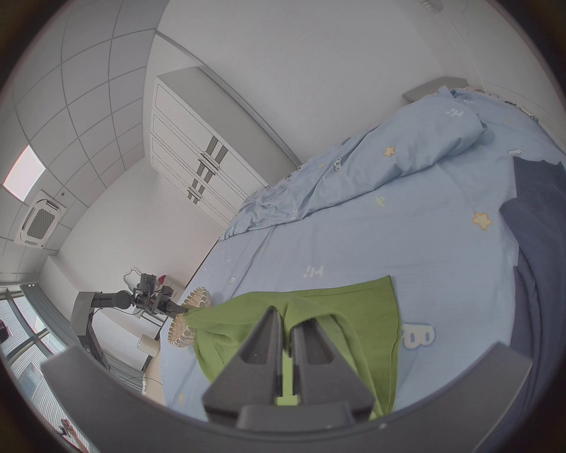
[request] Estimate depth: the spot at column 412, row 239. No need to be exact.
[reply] 212 mm
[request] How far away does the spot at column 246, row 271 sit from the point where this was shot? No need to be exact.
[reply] 565 mm
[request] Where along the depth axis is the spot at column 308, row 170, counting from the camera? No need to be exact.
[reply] 649 mm
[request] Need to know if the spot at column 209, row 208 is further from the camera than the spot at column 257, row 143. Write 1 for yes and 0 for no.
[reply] 1
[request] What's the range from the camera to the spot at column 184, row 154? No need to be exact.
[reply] 1422 mm
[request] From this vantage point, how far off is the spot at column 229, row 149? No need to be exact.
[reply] 1172 mm
